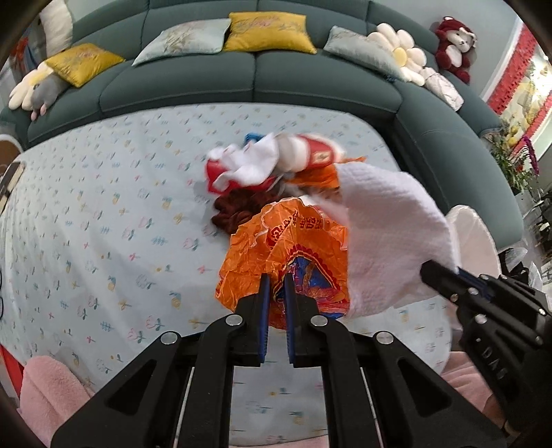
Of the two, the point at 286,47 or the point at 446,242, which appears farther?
the point at 286,47

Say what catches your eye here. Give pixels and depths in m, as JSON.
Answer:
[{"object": "orange wrapper", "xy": [296, 255], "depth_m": 0.136}]

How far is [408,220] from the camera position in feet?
0.405

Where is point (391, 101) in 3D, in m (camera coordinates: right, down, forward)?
(0.533, -0.573, 0.767)

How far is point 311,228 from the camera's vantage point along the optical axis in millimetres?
149

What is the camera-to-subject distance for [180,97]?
2.168ft

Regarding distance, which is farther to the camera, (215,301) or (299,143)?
(299,143)

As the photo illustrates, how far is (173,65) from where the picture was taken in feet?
2.003

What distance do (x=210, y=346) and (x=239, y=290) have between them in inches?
2.65

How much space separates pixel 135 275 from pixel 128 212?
0.321 feet

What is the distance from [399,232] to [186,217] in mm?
244

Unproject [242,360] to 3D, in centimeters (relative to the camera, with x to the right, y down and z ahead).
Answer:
(-1.2, 4.9, 6.5)

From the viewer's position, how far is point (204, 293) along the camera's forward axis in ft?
0.723

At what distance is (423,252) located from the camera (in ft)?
0.402

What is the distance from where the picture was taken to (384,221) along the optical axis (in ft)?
0.429

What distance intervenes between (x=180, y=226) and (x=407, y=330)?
1.099ft

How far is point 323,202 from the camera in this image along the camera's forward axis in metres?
0.270

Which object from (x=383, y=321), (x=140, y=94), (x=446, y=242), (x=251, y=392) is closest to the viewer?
(x=446, y=242)
